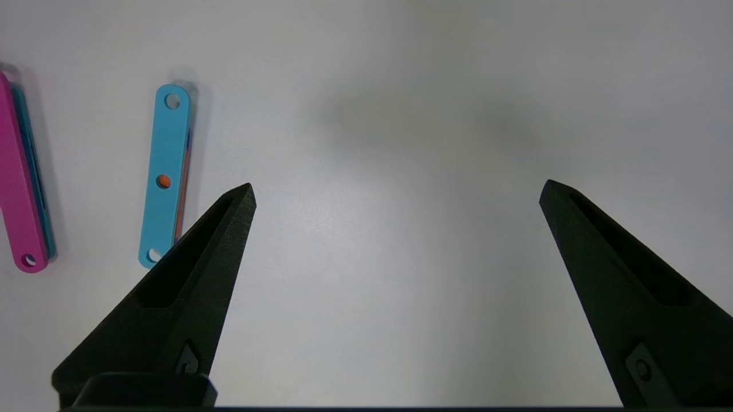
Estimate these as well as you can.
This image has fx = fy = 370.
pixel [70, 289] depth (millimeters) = 260
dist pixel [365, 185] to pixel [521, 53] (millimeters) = 128
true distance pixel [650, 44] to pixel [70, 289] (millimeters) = 419
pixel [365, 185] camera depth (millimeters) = 247
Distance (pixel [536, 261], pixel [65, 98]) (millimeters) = 326
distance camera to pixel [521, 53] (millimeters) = 232
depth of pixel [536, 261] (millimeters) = 260
